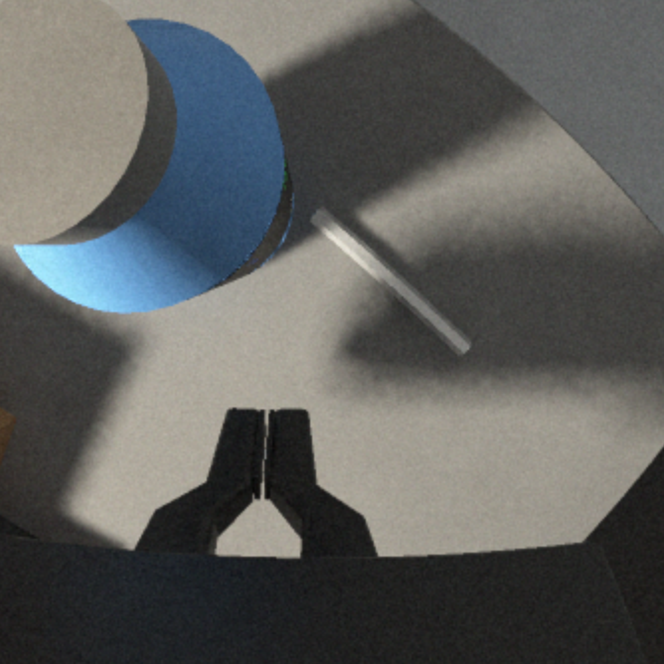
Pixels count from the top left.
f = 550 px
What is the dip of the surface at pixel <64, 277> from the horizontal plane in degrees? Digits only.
61
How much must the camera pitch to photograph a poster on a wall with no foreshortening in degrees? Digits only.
81
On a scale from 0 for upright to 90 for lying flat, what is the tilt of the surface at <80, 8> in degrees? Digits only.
90
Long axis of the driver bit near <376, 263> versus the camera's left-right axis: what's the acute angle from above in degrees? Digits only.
42
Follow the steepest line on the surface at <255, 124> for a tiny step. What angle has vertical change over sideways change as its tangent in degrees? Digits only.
61
